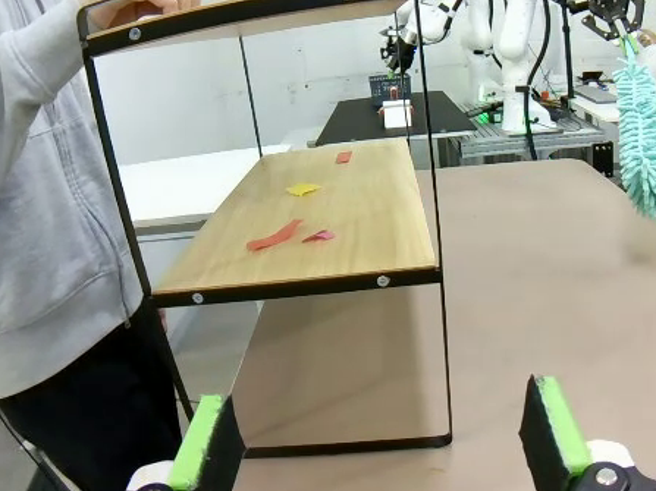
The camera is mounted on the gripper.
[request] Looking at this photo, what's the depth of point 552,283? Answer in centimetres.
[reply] around 60.5 cm
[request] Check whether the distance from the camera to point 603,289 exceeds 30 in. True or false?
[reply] false
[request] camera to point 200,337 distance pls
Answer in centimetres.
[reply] around 235.0 cm
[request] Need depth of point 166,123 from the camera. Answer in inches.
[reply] around 102.4 in
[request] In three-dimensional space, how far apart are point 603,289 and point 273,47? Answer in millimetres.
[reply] around 3219 mm
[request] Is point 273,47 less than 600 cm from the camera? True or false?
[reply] true
